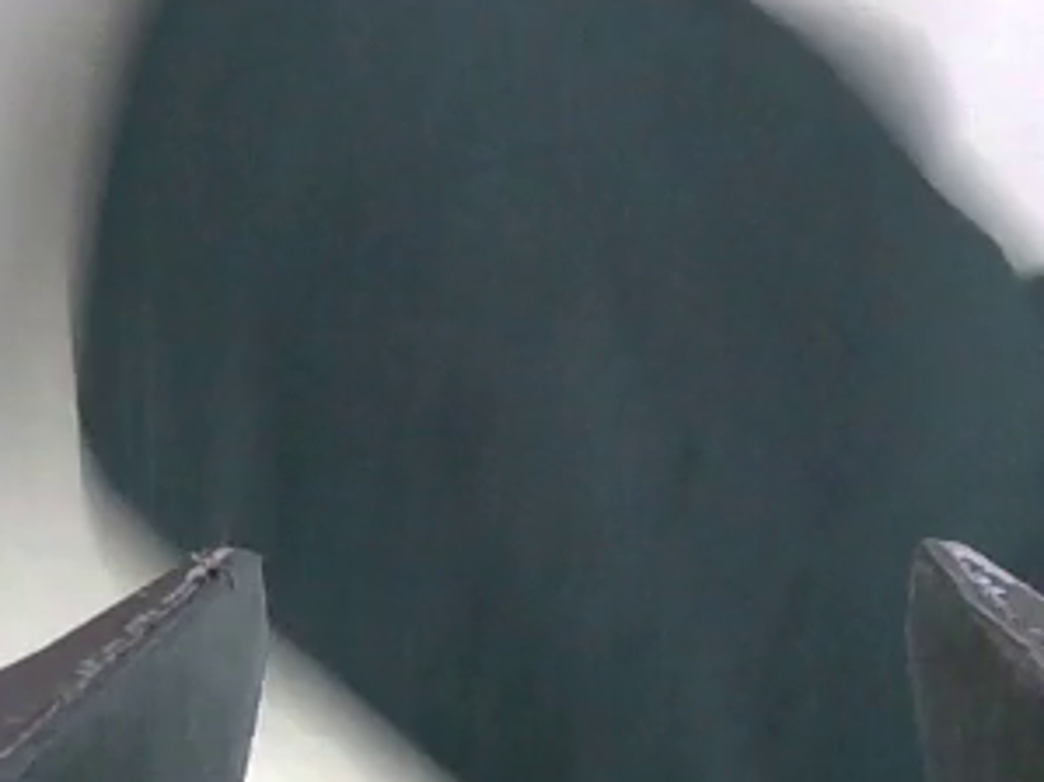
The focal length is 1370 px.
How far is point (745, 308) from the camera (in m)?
0.385
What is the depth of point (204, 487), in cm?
34.5
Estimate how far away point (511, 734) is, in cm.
37.4
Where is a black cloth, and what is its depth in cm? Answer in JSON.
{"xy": [528, 298], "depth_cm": 36.0}
